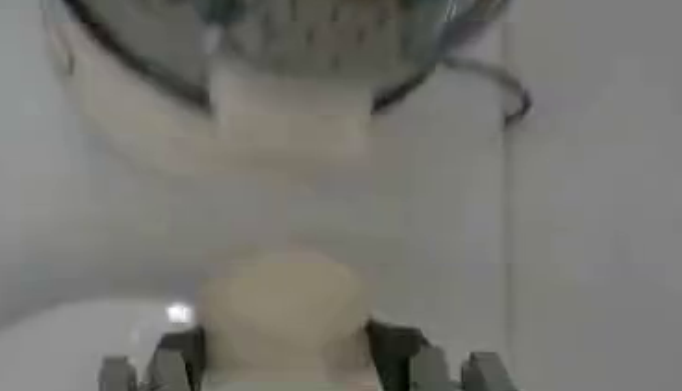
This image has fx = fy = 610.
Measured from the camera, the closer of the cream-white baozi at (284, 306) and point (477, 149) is the cream-white baozi at (284, 306).
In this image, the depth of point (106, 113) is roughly 41.0 centimetres.
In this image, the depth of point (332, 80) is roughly 29.5 centimetres.
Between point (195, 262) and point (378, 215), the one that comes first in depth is point (195, 262).
